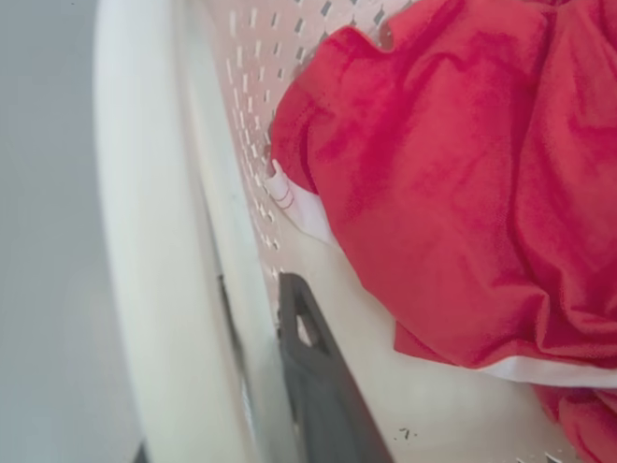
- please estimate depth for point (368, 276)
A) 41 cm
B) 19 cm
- B) 19 cm
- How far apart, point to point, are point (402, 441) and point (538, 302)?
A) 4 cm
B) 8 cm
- B) 8 cm
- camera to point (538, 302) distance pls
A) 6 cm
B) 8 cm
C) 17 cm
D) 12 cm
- C) 17 cm
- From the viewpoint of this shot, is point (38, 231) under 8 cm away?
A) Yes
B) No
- B) No
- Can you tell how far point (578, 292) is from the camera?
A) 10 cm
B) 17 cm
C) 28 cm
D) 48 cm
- B) 17 cm
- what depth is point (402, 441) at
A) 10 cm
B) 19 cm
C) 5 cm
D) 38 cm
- B) 19 cm
